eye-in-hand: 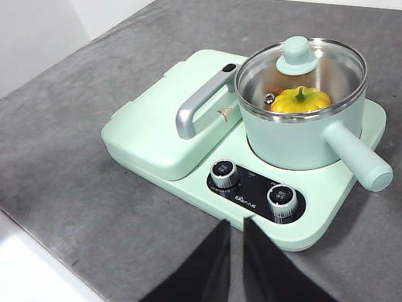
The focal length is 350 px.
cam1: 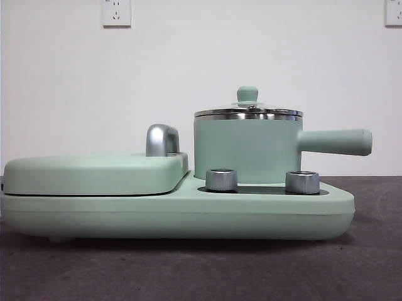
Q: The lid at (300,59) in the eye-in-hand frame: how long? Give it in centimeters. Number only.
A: 15
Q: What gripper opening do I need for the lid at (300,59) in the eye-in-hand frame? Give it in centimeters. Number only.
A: 10
